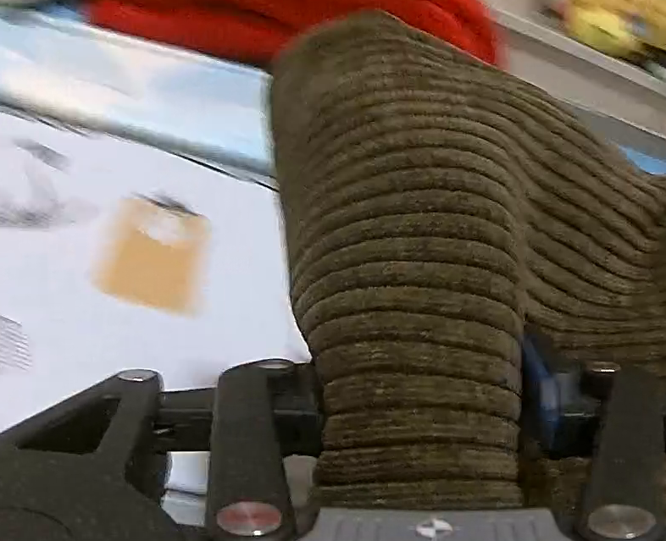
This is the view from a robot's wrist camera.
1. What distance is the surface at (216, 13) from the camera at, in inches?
The camera is 29.0 in from the surface at (216, 13).
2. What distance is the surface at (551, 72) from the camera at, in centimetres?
130.1 cm from the camera.
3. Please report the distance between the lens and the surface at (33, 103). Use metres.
0.501 m, roughly.
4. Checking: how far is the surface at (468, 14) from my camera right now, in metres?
Depth: 0.747 m.
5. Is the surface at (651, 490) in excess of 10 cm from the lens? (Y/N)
N
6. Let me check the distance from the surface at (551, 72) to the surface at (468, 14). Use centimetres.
About 64.9 cm apart.
